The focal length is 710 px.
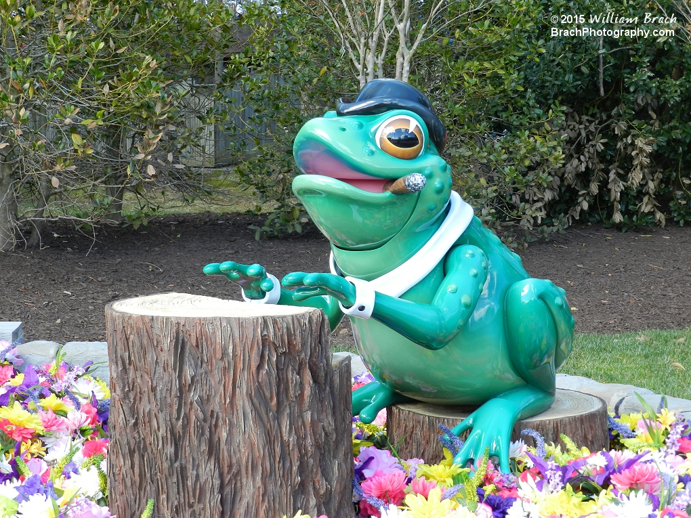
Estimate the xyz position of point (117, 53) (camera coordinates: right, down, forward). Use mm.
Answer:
(-1647, -1488, 5152)

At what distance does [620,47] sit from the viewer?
283 inches

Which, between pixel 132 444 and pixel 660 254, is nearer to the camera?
pixel 132 444

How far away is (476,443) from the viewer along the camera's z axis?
207cm

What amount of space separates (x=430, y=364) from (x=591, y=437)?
625mm

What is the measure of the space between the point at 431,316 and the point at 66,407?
58.3 inches

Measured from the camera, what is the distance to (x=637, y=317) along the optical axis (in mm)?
5281

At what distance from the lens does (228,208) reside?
876 centimetres

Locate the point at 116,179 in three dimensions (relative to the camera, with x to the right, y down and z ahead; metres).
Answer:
(-1.95, -0.68, 6.08)

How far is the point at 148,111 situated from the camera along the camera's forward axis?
5.19 m

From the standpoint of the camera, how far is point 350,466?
194 centimetres

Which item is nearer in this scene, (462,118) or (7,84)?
(7,84)

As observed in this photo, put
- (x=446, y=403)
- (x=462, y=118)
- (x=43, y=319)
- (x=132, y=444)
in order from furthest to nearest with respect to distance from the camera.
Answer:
(x=462, y=118) > (x=43, y=319) > (x=446, y=403) > (x=132, y=444)

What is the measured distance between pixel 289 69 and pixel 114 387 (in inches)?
189

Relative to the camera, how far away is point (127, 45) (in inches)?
207

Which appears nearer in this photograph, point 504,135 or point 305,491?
point 305,491

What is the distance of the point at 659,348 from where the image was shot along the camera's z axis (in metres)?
4.54

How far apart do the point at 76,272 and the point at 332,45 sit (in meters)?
2.84

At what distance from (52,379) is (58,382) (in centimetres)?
13

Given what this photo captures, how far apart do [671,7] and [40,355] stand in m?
6.63

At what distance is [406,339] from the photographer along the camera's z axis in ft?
6.83

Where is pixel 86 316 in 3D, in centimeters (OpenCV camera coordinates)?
(-172, 38, 474)

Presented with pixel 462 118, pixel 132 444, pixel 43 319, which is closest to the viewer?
pixel 132 444
